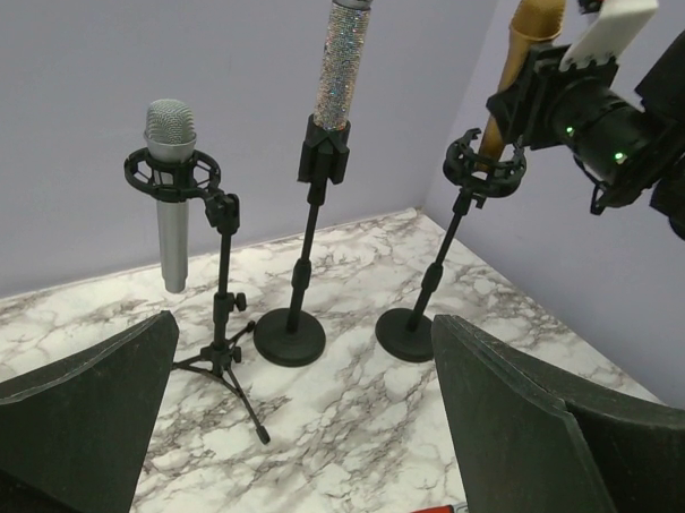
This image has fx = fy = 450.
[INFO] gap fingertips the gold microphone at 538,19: 41.9 cm
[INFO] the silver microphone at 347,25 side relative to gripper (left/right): right
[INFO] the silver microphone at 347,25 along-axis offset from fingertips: 37.8 cm
